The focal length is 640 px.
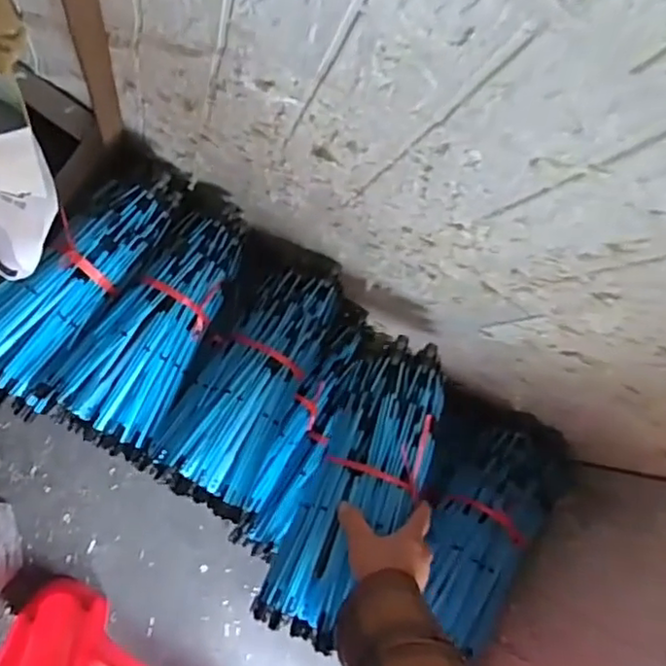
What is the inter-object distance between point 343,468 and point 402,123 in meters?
0.348

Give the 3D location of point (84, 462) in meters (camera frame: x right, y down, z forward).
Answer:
(-0.344, 0.179, 0.838)

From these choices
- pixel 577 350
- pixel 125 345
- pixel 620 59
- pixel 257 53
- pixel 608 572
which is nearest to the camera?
pixel 620 59

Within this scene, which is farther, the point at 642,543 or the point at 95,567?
the point at 95,567

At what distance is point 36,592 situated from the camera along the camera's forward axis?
0.815 meters

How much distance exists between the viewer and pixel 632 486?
2.497 feet

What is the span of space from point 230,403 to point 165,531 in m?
0.290

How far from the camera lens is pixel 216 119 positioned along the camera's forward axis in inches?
23.16

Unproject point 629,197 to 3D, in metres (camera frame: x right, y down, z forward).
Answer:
(0.162, -0.076, 0.382)

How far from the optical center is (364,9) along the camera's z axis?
35.9cm

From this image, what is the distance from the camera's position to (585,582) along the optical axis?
0.780 m

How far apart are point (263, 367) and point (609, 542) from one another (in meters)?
0.435

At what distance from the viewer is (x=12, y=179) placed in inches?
17.18

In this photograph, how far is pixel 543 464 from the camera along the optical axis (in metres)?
0.871

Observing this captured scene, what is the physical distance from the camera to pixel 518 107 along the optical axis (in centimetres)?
36.4

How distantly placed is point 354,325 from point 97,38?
0.471 meters

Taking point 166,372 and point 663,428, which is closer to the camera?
point 663,428

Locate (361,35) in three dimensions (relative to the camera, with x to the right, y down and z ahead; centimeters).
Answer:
(1.5, -17.6, 38.0)

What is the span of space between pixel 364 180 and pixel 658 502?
1.551 ft

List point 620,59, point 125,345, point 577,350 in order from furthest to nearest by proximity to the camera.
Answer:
point 125,345 → point 577,350 → point 620,59

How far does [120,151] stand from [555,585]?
2.462 ft

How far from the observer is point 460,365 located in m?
0.863

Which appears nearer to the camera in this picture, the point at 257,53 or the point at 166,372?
the point at 257,53
